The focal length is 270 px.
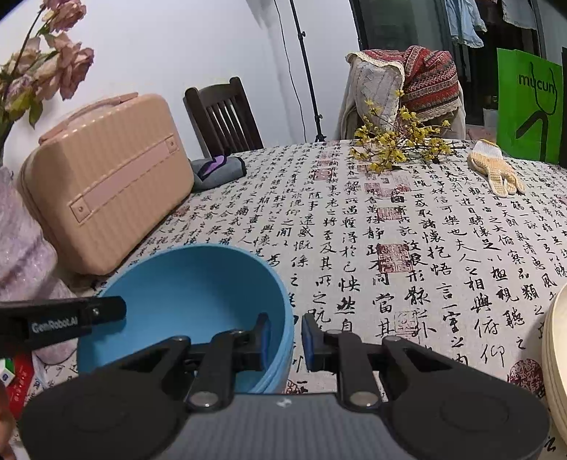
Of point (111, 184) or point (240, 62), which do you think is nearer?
point (111, 184)

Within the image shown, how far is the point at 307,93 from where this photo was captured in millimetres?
1610

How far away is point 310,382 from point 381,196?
0.306 metres

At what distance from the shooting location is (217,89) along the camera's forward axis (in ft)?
3.054

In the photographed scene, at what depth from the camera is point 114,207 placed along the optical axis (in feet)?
1.195

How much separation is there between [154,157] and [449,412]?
1.679 feet

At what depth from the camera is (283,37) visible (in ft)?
4.585

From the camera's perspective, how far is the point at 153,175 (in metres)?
0.442

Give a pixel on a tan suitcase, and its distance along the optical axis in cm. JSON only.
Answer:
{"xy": [105, 182], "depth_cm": 34.5}

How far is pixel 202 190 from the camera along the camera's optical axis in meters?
0.569

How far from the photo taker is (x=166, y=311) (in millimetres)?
186

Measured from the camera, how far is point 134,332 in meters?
0.165

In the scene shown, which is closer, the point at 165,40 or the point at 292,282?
the point at 292,282

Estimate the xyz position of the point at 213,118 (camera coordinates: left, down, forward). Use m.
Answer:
(0.244, -0.397, 0.881)

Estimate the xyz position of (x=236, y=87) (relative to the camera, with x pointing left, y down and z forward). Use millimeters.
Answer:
(205, -630, 1062)

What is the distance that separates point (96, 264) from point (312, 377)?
0.343m

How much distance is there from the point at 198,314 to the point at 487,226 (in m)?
0.360

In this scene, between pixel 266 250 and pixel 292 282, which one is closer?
pixel 292 282
